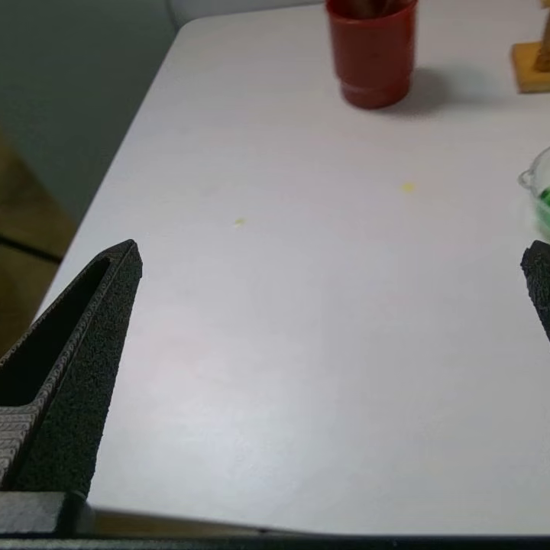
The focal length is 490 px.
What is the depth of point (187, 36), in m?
0.616
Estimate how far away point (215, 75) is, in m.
0.549
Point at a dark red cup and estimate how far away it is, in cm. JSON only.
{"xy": [373, 43], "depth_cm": 41.5}
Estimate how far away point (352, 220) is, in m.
0.391
